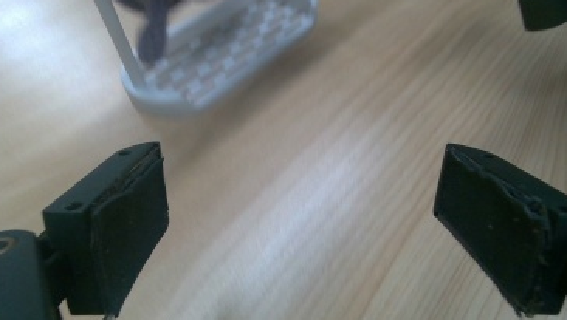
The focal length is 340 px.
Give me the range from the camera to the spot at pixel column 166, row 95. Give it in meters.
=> roughly 0.206 m
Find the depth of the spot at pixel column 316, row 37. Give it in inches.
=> roughly 10.5 in
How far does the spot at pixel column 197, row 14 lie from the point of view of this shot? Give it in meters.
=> roughly 0.263 m
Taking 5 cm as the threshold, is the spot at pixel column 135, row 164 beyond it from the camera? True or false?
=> true
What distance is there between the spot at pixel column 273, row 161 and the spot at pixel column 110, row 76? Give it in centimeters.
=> roughly 13.6 cm
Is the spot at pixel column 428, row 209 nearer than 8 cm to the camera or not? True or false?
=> false
